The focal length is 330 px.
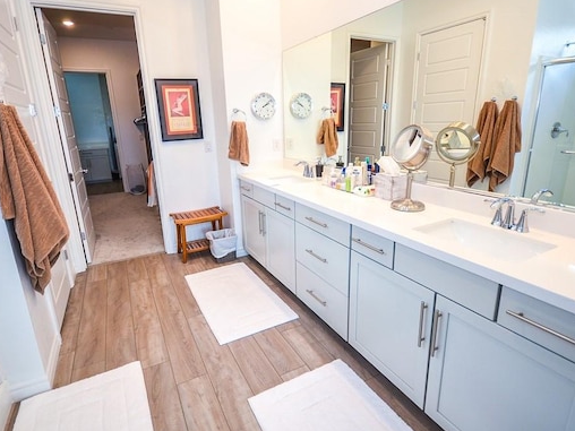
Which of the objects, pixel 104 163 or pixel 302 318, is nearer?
pixel 302 318

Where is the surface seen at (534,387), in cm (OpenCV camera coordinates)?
(78, 54, 107)

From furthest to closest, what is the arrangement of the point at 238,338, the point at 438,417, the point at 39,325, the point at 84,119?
1. the point at 84,119
2. the point at 238,338
3. the point at 39,325
4. the point at 438,417

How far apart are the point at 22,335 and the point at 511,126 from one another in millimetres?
2601

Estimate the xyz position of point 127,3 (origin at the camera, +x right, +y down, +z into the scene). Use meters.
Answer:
(-1.40, -1.84, 2.76)

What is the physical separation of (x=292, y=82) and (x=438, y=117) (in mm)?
1647

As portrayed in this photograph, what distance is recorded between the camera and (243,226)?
330 centimetres

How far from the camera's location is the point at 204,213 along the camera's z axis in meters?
3.37

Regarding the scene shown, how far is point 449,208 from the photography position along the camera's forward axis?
1820mm

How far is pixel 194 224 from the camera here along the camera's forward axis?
343cm

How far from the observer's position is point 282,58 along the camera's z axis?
123 inches

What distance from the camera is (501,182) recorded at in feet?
5.36

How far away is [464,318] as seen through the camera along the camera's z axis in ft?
4.06

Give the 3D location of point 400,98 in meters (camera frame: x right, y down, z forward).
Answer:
(0.70, -0.73, 2.08)

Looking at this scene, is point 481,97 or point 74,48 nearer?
point 481,97

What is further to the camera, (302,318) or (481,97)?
(302,318)

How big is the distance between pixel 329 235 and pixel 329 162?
3.41 feet

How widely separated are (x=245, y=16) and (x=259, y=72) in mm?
477

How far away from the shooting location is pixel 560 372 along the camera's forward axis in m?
0.99

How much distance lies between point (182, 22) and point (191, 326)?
272cm

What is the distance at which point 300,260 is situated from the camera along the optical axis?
2334 millimetres

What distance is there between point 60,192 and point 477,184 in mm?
3154

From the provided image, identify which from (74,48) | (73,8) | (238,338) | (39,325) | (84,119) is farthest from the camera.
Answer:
(84,119)
